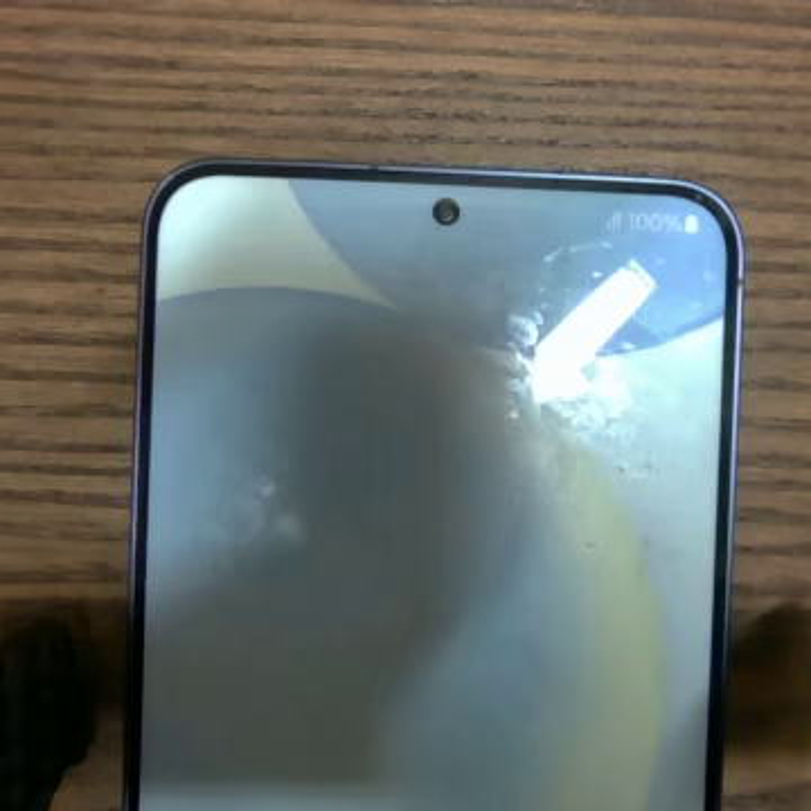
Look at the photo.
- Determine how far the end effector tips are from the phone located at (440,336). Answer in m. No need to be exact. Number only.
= 0.04
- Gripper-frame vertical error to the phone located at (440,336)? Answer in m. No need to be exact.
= up by 0.04
